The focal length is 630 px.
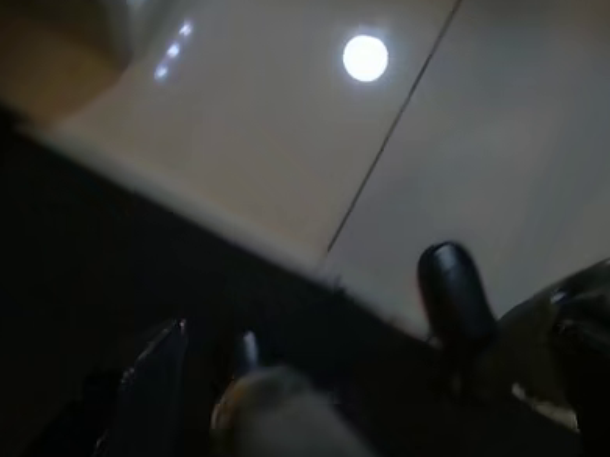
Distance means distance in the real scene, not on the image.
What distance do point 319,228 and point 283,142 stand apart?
0.10 m

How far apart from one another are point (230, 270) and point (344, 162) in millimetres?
165

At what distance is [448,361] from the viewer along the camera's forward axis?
0.66m

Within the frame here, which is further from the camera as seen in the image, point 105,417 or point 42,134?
point 42,134

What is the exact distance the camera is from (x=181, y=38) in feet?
2.14

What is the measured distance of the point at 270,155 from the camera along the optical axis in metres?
0.66

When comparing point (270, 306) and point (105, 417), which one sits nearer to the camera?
point (105, 417)

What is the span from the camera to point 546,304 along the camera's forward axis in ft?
1.43

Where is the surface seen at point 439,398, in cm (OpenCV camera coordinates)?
(14.5, 18.4, 66.1)

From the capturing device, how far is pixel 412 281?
0.67 metres

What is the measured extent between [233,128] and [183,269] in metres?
0.15

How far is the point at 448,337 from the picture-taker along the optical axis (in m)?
0.65

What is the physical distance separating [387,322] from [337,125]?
21.5cm

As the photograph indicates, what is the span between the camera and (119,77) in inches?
25.19

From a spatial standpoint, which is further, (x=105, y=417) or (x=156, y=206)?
(x=156, y=206)

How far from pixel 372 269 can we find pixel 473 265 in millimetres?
111

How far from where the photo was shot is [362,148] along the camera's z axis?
674mm

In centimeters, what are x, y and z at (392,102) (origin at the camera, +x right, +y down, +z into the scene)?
(9.4, -13.5, 68.4)

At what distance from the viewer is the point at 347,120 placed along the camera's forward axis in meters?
0.67

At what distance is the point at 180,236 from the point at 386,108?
25.6 cm

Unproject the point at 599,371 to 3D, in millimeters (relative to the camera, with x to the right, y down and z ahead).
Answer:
(44, 21, 90)
